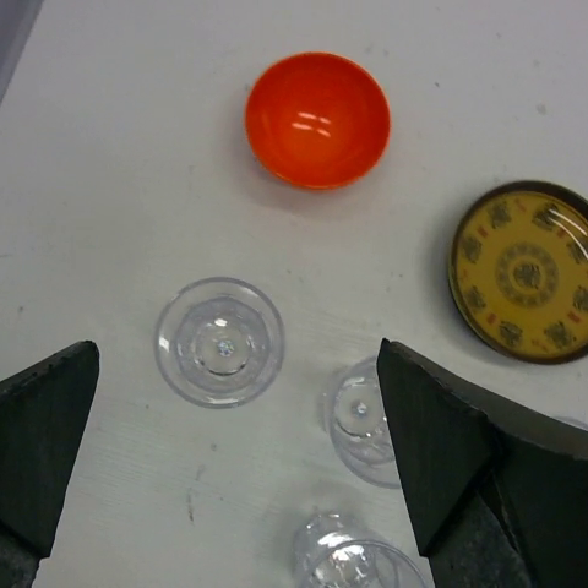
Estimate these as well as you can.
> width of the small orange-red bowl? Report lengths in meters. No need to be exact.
The real-world width of the small orange-red bowl is close to 0.11 m.
